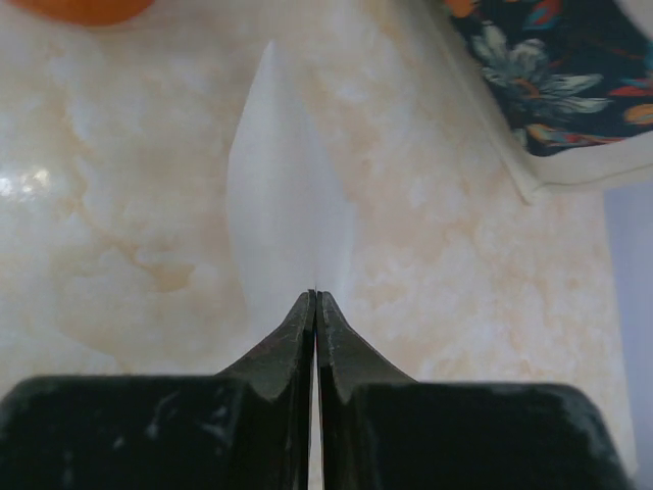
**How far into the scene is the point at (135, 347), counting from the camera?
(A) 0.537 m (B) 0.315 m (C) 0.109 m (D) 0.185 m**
(D)

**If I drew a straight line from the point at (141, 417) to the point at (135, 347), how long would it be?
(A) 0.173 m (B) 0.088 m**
(A)

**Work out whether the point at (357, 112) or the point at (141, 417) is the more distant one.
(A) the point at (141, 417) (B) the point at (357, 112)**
(B)

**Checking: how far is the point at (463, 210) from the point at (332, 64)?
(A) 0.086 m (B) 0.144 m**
(B)

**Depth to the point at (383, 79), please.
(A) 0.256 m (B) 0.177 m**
(A)

